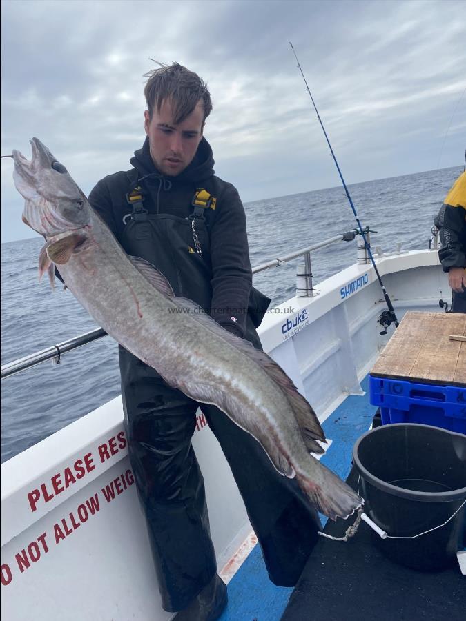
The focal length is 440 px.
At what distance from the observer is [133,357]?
2.29 m

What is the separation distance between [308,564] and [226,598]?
27.2 inches

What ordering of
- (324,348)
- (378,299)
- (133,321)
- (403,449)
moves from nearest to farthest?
(133,321) → (403,449) → (324,348) → (378,299)

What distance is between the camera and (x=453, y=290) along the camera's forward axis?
491cm

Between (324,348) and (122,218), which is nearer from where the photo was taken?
(122,218)

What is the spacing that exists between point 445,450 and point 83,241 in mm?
2417

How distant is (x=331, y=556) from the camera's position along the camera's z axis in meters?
2.51

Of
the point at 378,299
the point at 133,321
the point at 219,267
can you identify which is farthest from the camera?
the point at 378,299

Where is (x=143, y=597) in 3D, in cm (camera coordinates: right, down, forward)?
(-52, 168, 260)

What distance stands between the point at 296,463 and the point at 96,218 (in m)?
1.47

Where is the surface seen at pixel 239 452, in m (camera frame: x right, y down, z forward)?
(0.04, 0.80, 2.48)

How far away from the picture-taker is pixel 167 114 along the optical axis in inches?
87.8

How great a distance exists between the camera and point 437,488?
2.82 m

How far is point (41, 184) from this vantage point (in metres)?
1.95

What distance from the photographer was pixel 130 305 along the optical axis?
2023 mm

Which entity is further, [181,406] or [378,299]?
[378,299]

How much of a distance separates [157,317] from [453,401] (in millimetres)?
2063

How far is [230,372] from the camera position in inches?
79.5

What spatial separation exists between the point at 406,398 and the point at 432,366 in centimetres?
31

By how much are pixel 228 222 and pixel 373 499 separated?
174 centimetres

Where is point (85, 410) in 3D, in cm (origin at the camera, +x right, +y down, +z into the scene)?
(-212, 144, 642)

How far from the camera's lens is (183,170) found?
2.40 m

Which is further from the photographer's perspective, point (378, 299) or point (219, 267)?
point (378, 299)
